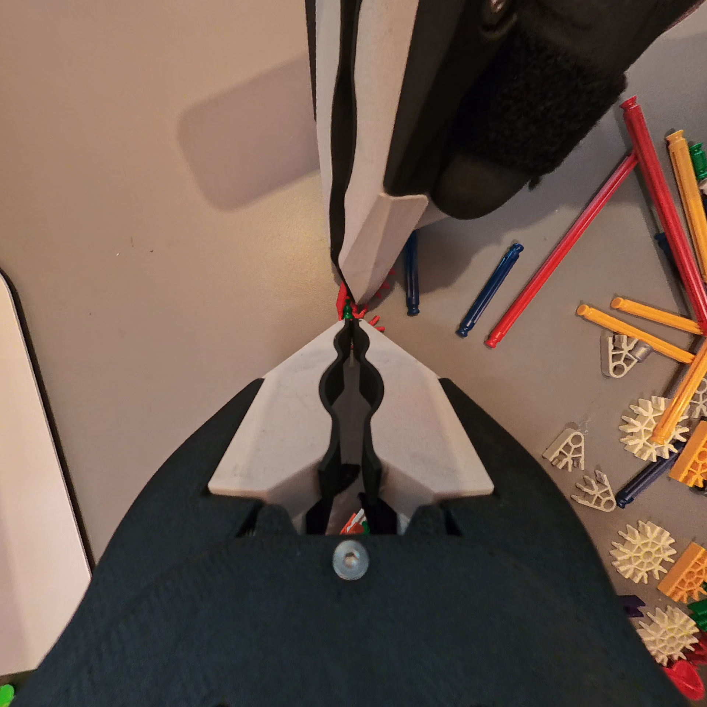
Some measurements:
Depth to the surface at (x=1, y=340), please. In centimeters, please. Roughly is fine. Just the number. 14
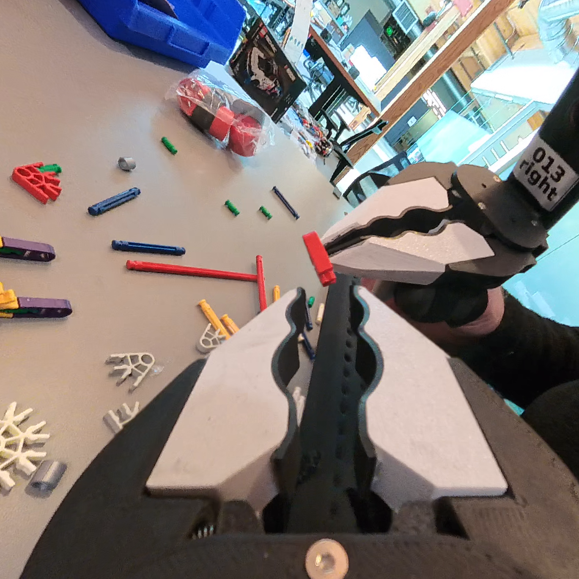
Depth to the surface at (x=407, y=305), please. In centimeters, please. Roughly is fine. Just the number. 21
